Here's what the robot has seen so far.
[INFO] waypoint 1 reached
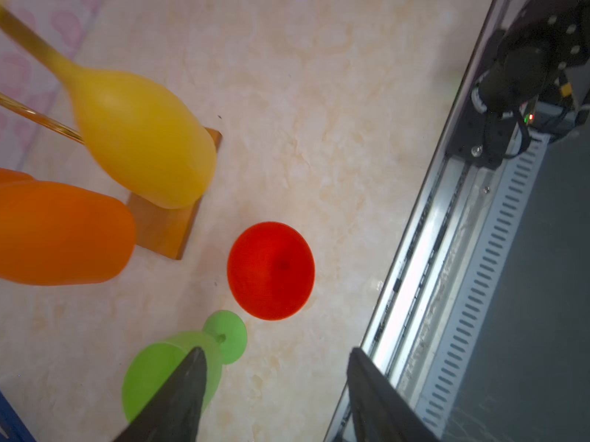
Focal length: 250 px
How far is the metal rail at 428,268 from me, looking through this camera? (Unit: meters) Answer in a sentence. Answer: I'd estimate 0.377 meters.
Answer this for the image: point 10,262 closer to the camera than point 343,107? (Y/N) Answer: Y
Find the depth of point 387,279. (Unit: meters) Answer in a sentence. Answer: I'd estimate 0.378 meters.
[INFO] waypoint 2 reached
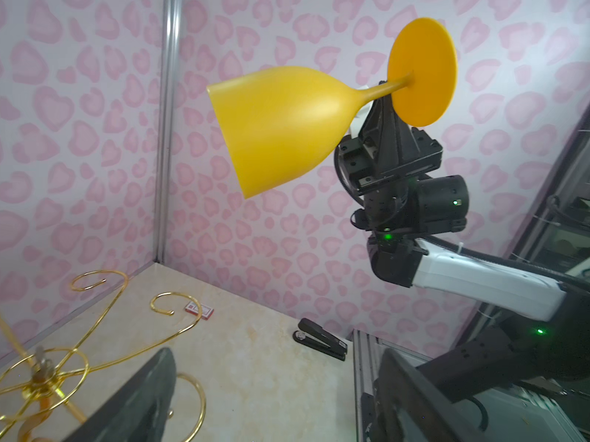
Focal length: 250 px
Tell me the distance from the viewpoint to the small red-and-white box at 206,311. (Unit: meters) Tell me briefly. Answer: 0.696 meters, roughly.
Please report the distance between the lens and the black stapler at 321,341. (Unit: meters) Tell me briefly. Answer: Depth: 0.692 meters.
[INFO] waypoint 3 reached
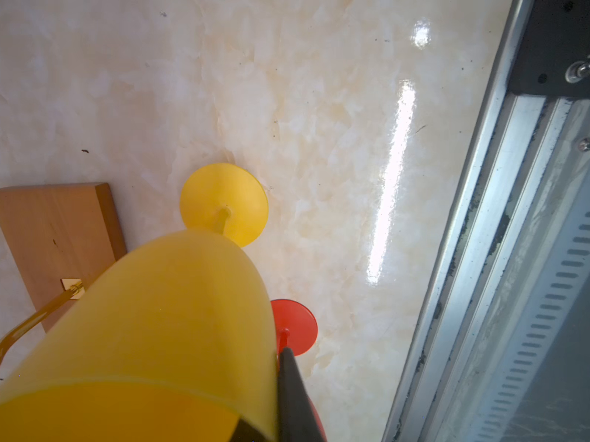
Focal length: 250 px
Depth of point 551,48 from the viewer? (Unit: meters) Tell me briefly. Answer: 0.192 meters.
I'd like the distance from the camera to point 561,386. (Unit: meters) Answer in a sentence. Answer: The depth is 0.292 meters.
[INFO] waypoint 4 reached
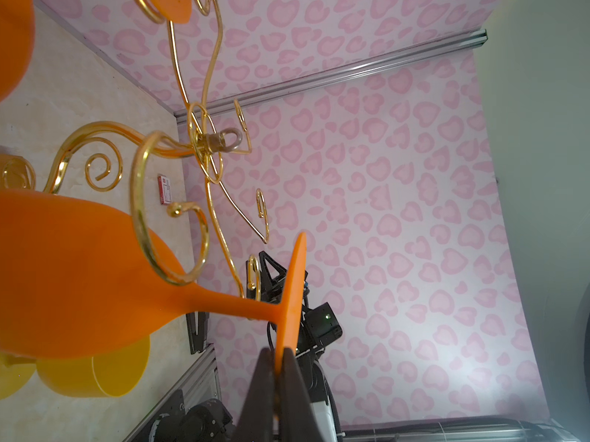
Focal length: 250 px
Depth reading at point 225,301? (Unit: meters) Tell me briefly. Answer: Close to 0.106 meters.
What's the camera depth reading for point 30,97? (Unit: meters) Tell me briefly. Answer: 0.342 meters.
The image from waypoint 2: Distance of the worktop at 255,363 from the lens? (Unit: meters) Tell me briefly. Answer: 0.604 meters, roughly.
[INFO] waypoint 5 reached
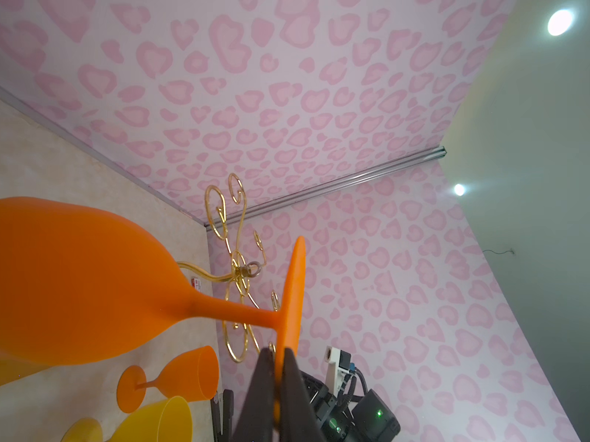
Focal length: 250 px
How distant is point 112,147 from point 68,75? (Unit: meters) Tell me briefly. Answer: About 0.177 meters.
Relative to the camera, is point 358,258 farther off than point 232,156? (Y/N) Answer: Y
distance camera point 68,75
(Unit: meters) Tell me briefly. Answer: Looks like 0.396 meters.
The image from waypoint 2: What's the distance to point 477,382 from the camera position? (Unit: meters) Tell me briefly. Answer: Roughly 0.400 meters from the viewpoint.
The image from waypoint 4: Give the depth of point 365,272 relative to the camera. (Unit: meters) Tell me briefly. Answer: 0.785 meters.
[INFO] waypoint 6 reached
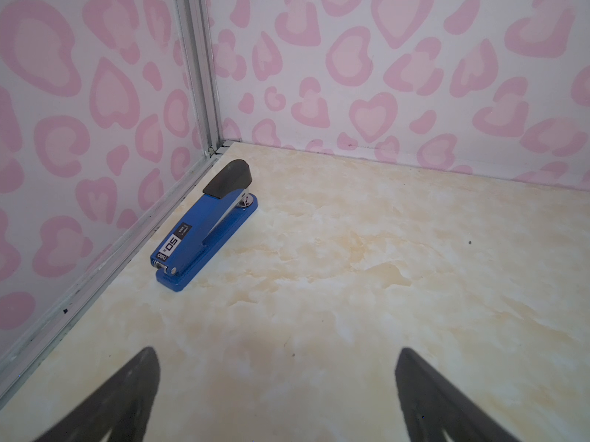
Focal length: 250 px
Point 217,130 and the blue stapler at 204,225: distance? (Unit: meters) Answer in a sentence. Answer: My estimate is 0.303 meters.
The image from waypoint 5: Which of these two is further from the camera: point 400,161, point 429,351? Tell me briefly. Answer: point 400,161
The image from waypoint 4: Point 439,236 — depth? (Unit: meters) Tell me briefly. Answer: Looks like 0.774 meters.
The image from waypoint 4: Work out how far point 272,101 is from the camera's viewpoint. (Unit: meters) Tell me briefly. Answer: Looks like 0.815 meters.
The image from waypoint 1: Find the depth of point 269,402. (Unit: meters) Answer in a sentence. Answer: I'd say 0.369 meters.
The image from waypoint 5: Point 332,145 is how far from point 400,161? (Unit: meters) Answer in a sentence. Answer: I get 0.323 meters.
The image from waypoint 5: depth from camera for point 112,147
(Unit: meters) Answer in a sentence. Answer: It's about 0.552 meters away.
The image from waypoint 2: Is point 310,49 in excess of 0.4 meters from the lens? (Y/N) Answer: Y
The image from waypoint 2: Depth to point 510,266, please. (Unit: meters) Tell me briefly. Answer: Looks like 0.366 meters.
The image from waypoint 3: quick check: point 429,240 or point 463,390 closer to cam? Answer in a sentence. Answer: I'd say point 429,240.
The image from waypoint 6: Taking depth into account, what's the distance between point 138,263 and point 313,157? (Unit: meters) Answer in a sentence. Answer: I get 0.300 meters.
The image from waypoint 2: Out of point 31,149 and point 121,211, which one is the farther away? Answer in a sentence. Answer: Point 121,211 is further away.
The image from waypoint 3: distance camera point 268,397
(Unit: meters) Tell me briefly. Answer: About 0.064 meters.
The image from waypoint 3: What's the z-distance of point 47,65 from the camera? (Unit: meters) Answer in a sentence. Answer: That's 0.203 meters.
